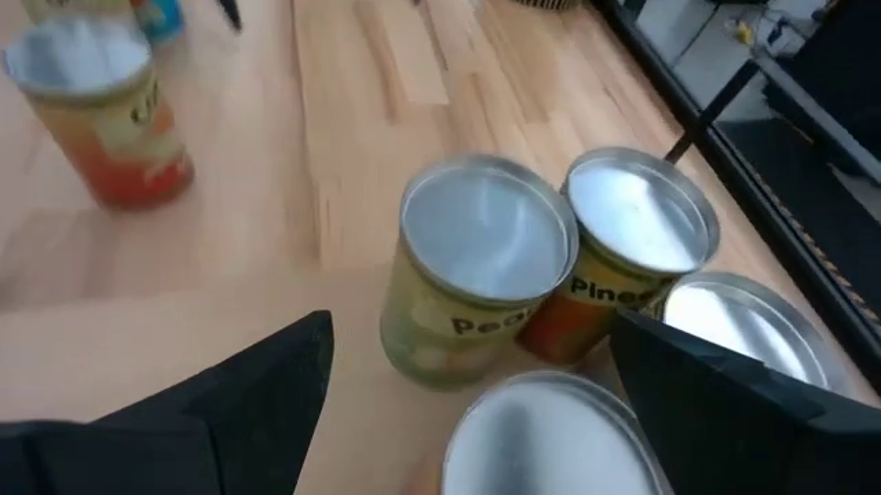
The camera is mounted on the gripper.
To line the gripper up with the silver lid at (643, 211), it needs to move 8 cm right.
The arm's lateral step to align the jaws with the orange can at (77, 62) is 20 cm left.
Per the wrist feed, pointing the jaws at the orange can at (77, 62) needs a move up.
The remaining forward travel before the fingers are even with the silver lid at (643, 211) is 9 cm.
